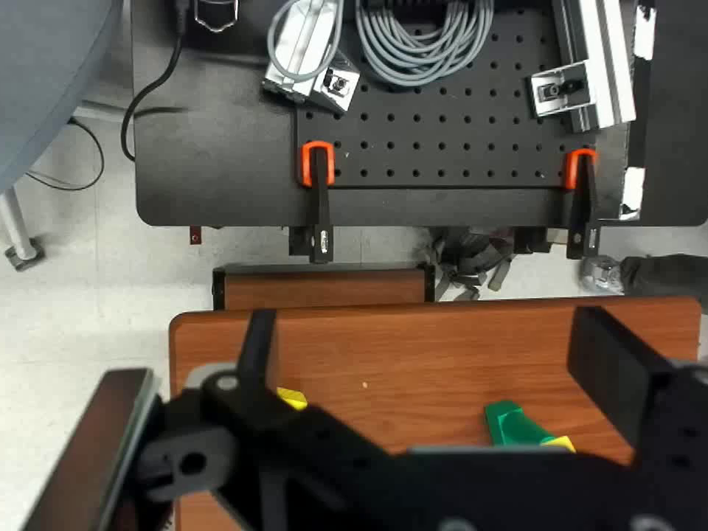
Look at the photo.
- nearer item, the spot at pixel (264, 480) vs the spot at pixel (94, 371): spot at pixel (264, 480)
- farther from lens, the spot at pixel (645, 29) or the spot at pixel (656, 474): spot at pixel (645, 29)
- depth reading for the spot at pixel (89, 423) (cm): 9.8
- the spot at pixel (522, 26) camera depth (cm): 52.3
- the spot at pixel (18, 82) distance from viewpoint (cm): 70.4
